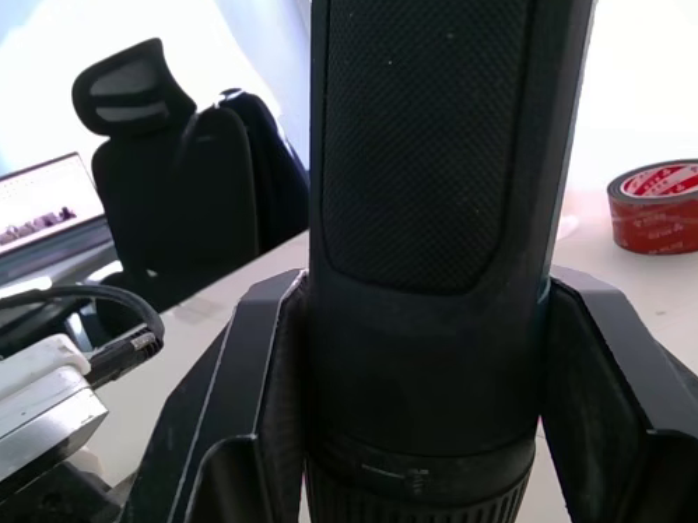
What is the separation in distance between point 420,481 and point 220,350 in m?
0.035

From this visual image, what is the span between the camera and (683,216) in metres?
0.415

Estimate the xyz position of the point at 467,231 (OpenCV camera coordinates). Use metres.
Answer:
(0.015, -0.004, 0.066)

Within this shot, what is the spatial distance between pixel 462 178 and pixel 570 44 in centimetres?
1.9

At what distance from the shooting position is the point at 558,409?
0.246ft

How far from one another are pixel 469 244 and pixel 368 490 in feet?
0.129

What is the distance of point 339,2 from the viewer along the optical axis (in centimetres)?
6.5

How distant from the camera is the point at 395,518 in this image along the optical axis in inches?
3.12

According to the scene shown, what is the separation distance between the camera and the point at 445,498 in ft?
0.257

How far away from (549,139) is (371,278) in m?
0.027

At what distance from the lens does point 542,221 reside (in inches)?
2.67

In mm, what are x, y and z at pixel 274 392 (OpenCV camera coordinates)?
(-9, 16, 66)

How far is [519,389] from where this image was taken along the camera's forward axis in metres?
0.076

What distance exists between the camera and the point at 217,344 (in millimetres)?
72

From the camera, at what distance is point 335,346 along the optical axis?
7.5 centimetres

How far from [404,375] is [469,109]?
0.115ft

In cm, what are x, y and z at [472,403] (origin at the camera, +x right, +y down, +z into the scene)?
(1.7, 1.9, 7.4)
